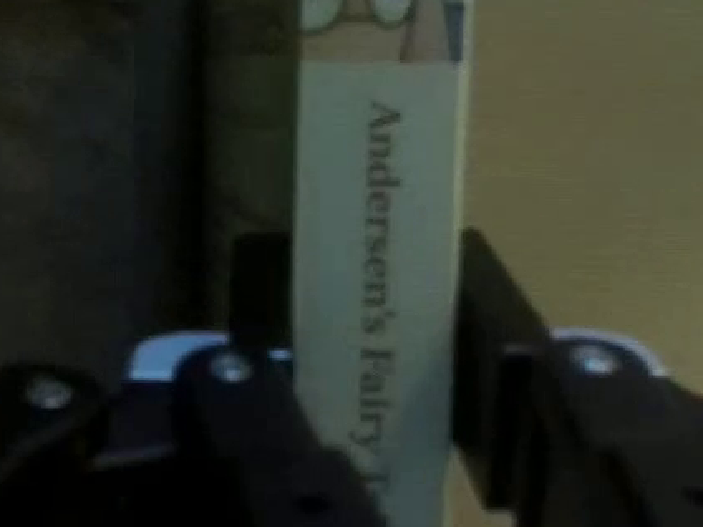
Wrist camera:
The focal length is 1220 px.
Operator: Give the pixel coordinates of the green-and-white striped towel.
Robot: This image doesn't seem to have a green-and-white striped towel in it.
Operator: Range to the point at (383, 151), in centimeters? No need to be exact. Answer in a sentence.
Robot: The camera sees the point at (383, 151) at a depth of 14 centimeters.
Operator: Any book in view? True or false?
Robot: True.
